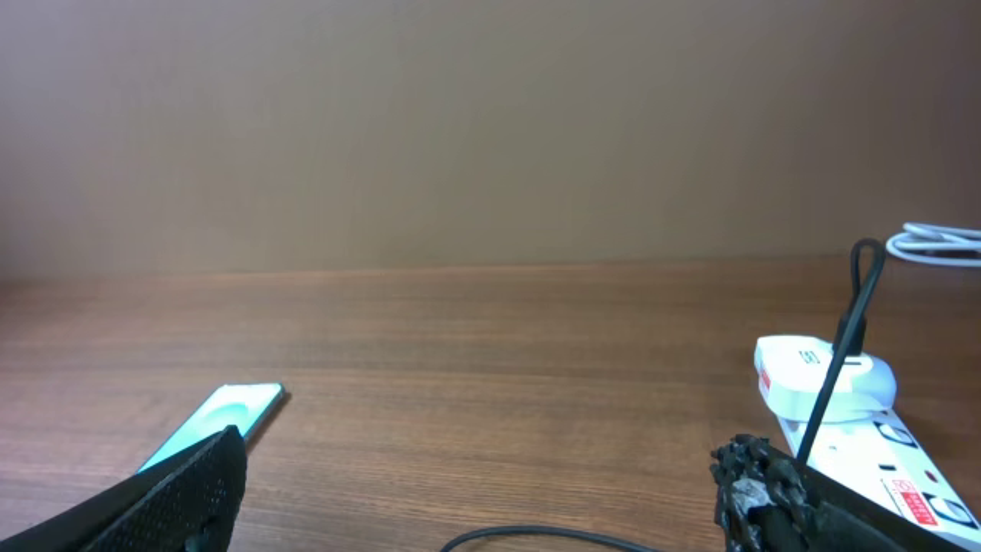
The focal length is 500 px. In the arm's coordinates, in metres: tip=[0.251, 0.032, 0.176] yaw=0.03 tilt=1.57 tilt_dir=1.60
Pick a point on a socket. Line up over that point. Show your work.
Socket: at (915, 473)
Going straight down, the gripper lands: below the image
Gap right in the image ≈ 0.217 m
Gap up in the image ≈ 0.128 m
Image right, in the arm's axes = (cos(yaw), sin(yaw)) = (cos(0.03), sin(0.03)) = (1.000, 0.030)
Image up, in the arm's axes = (-sin(yaw), cos(yaw)) = (-0.030, 1.000)
Move = gap right · image right + gap up · image up = 0.217 · (1.000, 0.030) + 0.128 · (-0.030, 1.000) = (0.213, 0.135) m
New position = tip + move = (0.251, 0.032) + (0.213, 0.135) = (0.464, 0.167) m
Distance to move = √(0.213² + 0.135²) = 0.252 m
Lined up to begin with (within 0.02 m)? 0.252 ≥ 0.02, so no
